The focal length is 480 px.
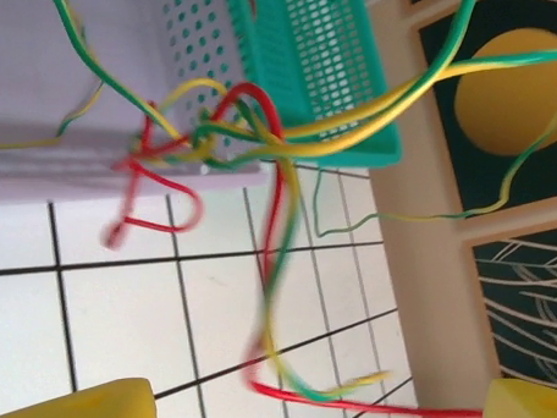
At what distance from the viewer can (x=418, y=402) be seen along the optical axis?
2.381 ft

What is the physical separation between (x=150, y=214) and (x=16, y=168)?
0.104m

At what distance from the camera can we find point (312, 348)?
513 mm

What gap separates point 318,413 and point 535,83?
0.524 metres

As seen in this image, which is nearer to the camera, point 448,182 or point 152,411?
point 152,411

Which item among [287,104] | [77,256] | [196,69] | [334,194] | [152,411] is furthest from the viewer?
[334,194]

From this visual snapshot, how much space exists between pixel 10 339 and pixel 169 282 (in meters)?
0.123

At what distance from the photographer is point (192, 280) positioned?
0.409 meters

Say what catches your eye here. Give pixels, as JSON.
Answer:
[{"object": "cables", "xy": [244, 125]}]

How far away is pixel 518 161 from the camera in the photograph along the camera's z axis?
25.50 inches

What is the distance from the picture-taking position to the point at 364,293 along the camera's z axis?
2.075 feet

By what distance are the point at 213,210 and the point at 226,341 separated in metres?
0.118

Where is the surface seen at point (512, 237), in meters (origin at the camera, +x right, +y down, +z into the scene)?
(0.332, 0.041, 0.661)

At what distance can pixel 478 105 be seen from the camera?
2.284 feet

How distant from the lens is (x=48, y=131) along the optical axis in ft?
1.113

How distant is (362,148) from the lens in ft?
1.876

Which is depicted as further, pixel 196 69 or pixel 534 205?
pixel 534 205

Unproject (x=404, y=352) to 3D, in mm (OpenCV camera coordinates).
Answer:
(185, 210, 687)
